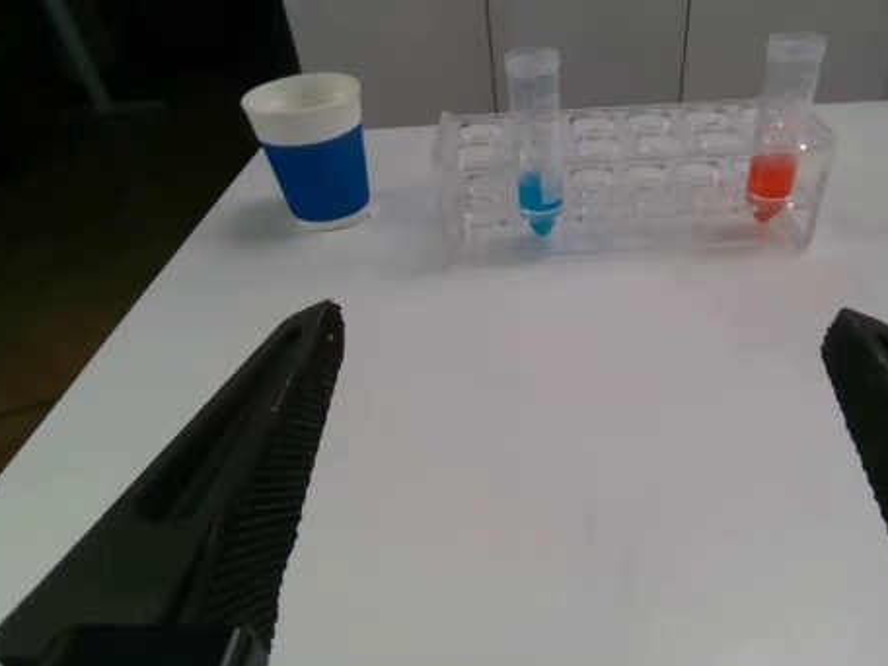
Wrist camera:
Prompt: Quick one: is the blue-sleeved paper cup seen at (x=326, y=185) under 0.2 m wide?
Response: yep

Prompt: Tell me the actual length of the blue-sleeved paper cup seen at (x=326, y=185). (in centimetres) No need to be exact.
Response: about 11 cm

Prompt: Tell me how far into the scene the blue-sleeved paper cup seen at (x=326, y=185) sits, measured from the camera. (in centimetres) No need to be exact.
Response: about 44 cm

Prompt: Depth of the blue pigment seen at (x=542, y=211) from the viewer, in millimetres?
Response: about 396 mm

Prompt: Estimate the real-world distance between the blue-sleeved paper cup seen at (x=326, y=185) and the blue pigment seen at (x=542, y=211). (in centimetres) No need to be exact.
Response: about 16 cm

